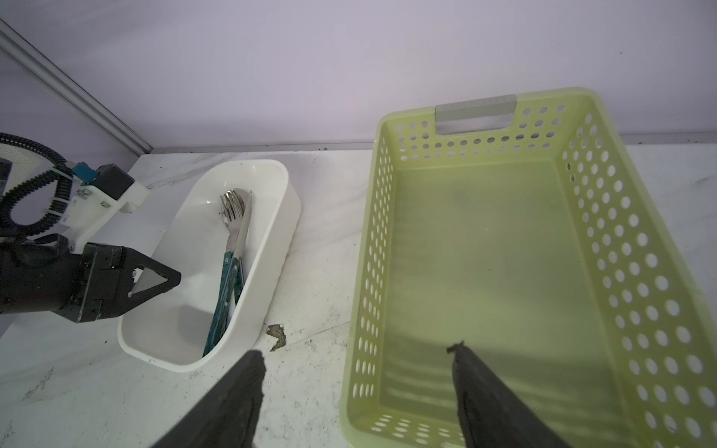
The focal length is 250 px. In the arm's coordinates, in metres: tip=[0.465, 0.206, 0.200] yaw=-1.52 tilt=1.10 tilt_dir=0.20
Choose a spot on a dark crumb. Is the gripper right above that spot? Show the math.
Dark crumb: at (276, 335)
Where the gripper would land: (405, 385)
Offset right in the picture: about -0.144 m
Offset up in the picture: about 0.050 m
Picture right, in the arm's axes = (cos(yaw), sin(yaw)) = (cos(-1.52), sin(-1.52)) = (0.051, -0.999)
Picture up, in the arm's axes = (-sin(yaw), cos(yaw)) = (0.999, 0.051)
Move = offset right * picture right + offset up * picture up = -0.144 * (0.051, -0.999) + 0.050 * (0.999, 0.051) = (0.043, 0.146) m
New position = tip + move = (0.465, 0.206) + (0.043, 0.146) = (0.508, 0.352) m
Distance to move = sqrt(0.043^2 + 0.146^2) = 0.152 m
Lined up (within 0.02 m)? 0.152 >= 0.02, so no
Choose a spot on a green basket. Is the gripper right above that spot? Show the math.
Green basket: at (605, 232)
Where the gripper would land: (405, 385)
Offset right in the picture: about 0.187 m
Offset up in the picture: about 0.099 m
Picture right, in the arm's axes = (cos(yaw), sin(yaw)) = (cos(-1.52), sin(-1.52)) = (0.051, -0.999)
Picture up, in the arm's axes = (-sin(yaw), cos(yaw)) = (0.999, 0.051)
Move = offset right * picture right + offset up * picture up = 0.187 * (0.051, -0.999) + 0.099 * (0.999, 0.051) = (0.108, -0.182) m
New position = tip + move = (0.465, 0.206) + (0.108, -0.182) = (0.573, 0.024) m
Distance to move = sqrt(0.108^2 + (-0.182)^2) = 0.212 m
Lined up (within 0.02 m)? 0.212 >= 0.02, so no
